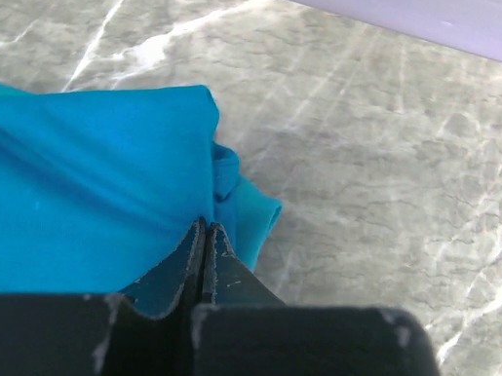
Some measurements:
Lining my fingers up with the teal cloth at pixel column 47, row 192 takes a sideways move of 0.078 metres left.
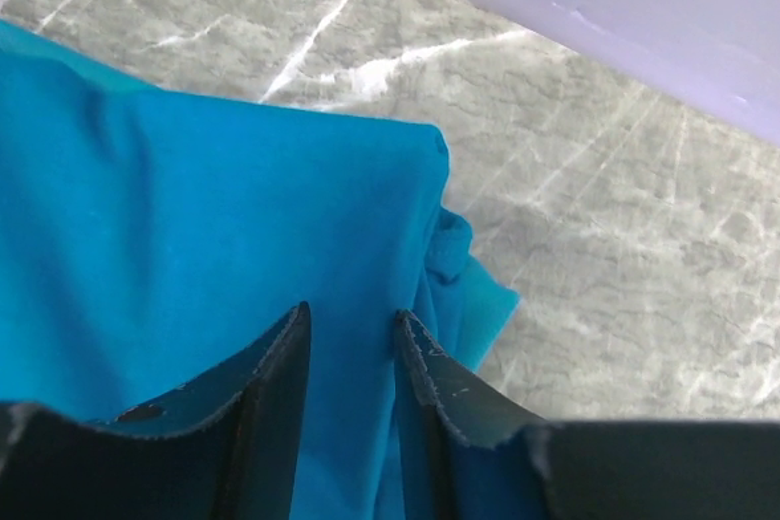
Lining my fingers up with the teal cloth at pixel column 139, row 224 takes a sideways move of 0.064 metres left.
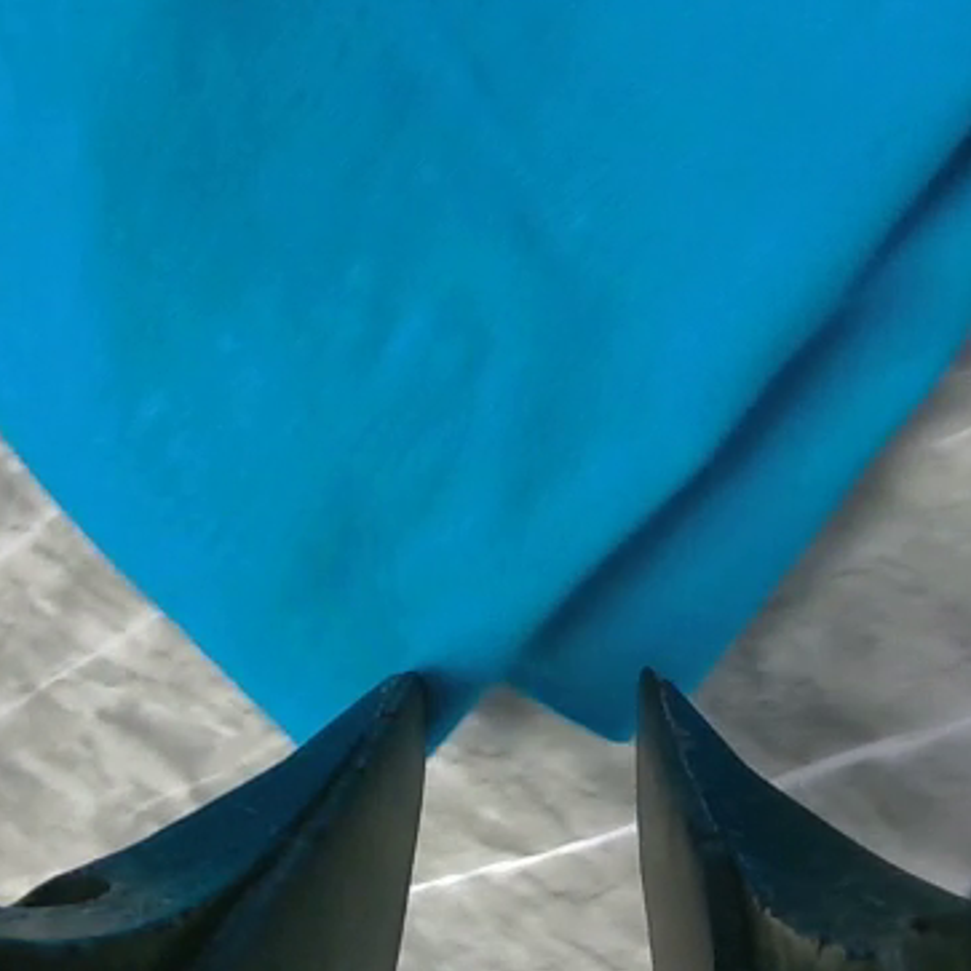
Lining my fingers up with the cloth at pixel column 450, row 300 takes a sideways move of 0.010 metres left.
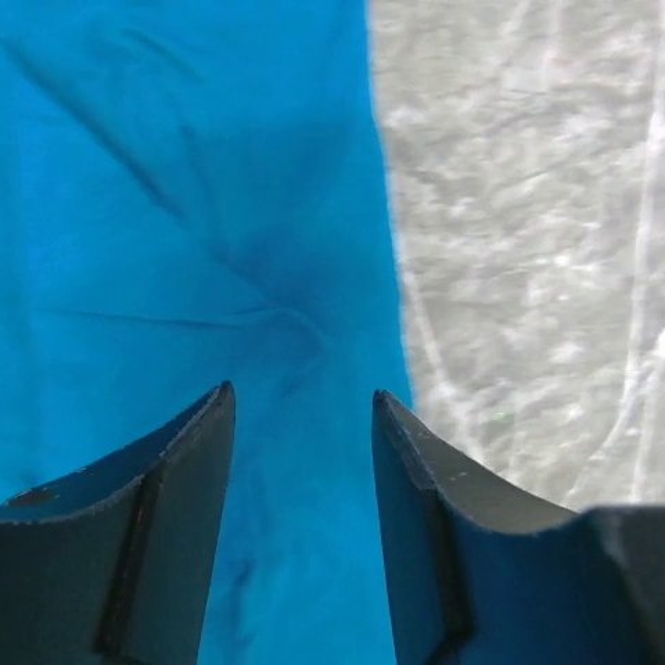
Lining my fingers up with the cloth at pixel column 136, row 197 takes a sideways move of 0.059 metres left.
